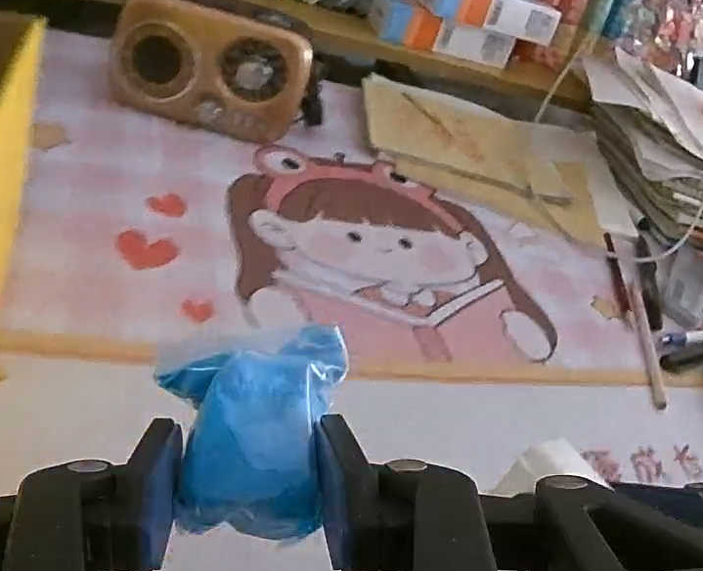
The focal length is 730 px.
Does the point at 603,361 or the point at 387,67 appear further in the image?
the point at 387,67

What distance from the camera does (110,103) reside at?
49.5 cm

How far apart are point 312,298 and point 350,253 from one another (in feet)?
0.185

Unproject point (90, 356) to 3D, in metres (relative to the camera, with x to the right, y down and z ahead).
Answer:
(-0.117, 0.033, 0.315)

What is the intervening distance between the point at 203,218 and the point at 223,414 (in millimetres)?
298

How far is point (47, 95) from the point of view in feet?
1.556

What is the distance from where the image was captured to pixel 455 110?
0.663 meters

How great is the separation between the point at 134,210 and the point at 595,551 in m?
0.372

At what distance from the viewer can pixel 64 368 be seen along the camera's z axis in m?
0.304

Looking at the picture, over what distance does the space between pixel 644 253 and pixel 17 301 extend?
1.614 feet

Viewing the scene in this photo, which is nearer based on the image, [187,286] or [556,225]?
[187,286]

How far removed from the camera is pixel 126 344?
1.077 ft

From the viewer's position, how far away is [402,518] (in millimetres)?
98

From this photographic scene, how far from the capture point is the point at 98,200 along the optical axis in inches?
15.85

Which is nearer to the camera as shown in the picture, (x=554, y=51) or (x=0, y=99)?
(x=0, y=99)

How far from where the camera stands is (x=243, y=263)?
406mm

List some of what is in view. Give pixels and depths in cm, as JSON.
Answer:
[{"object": "blue crumpled bag", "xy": [252, 444], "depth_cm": 13.6}]

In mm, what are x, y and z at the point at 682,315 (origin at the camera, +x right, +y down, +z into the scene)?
(257, 24, 523)
